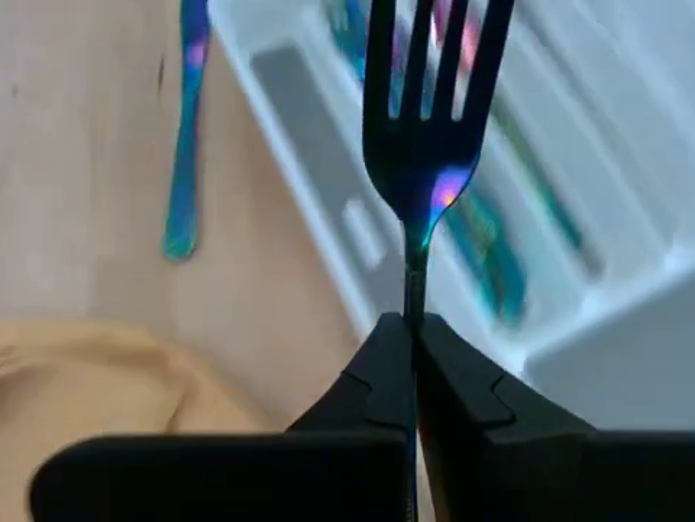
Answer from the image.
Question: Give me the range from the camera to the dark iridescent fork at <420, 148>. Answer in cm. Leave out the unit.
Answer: 9.9

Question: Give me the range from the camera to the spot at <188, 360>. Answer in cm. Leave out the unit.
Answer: 25.6

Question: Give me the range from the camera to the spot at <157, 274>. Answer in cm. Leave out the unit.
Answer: 27.9

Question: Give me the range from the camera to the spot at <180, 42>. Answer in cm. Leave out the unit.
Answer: 32.0

